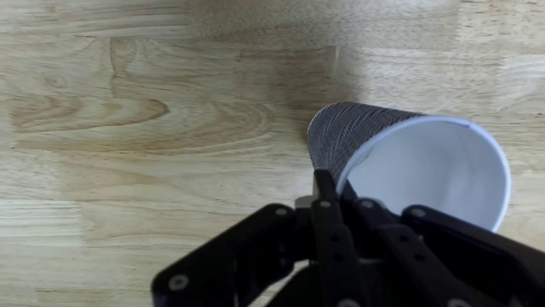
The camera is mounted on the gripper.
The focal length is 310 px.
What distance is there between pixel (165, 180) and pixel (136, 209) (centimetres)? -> 4.4
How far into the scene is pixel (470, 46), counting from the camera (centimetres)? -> 26.6
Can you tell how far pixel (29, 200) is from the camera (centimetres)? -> 30.6
